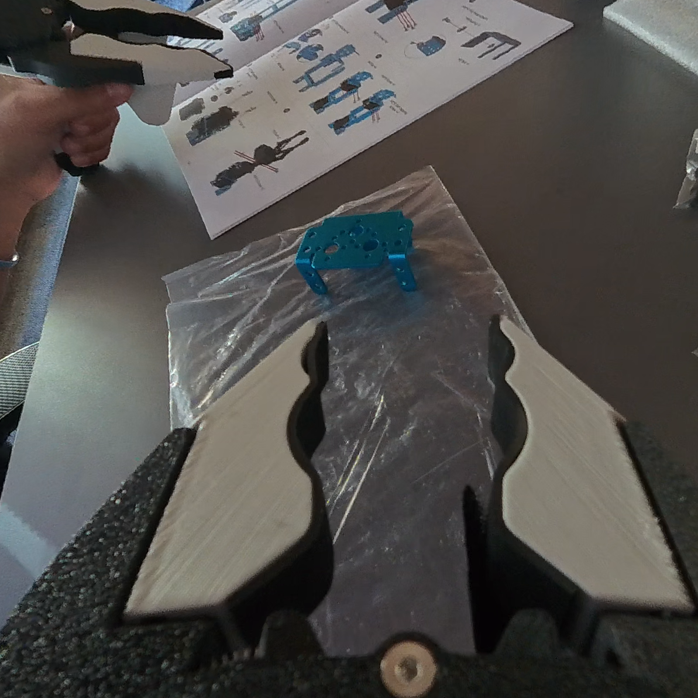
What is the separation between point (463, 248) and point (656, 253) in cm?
9.0

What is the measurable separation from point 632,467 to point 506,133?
0.843ft

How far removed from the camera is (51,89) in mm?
375

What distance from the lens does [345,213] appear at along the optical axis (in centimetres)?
29.2

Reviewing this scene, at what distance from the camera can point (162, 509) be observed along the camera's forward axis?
7.9cm

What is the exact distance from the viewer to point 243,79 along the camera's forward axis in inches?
17.09

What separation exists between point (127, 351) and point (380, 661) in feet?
0.902

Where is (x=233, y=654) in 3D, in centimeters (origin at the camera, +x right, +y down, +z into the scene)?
(-1.5, 4.3, 6.7)

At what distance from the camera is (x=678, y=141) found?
22.3 cm

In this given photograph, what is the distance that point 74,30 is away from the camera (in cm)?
37.9

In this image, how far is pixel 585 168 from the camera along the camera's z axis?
0.778 ft

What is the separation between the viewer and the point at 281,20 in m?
0.468

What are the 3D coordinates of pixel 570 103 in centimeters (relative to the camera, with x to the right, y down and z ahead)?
(13.5, -14.6, 27.1)

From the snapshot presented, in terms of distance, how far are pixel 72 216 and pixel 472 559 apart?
404mm

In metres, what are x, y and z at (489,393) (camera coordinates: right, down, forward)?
(0.060, 0.019, 0.188)

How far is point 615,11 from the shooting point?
11.66 inches
